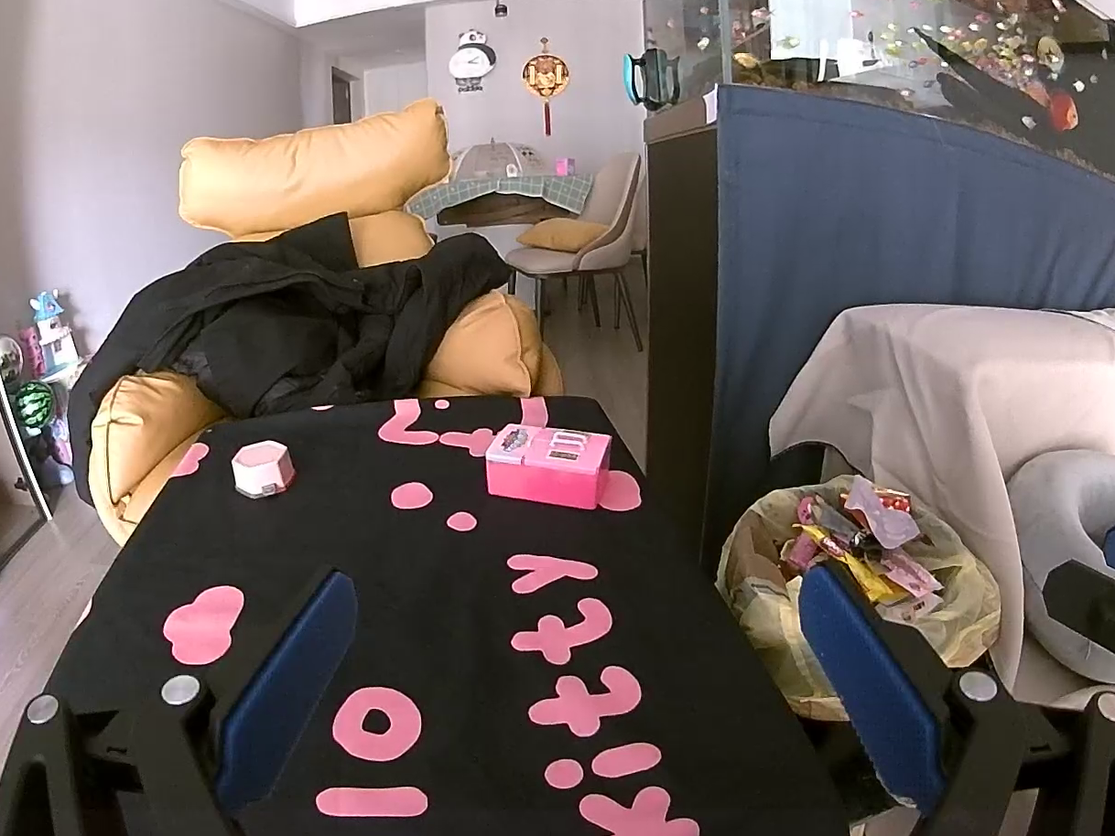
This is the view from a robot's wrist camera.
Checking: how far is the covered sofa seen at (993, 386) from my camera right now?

42.0 centimeters, roughly.

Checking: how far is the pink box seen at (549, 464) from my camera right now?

50.6 centimeters, roughly.

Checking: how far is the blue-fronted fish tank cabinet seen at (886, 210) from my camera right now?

60.3 centimeters, roughly.

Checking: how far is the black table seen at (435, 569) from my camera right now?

43.5 centimeters, roughly.

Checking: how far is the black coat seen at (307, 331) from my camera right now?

78.2 centimeters, roughly.

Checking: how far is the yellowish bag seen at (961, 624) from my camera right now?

34.3 centimeters, roughly.

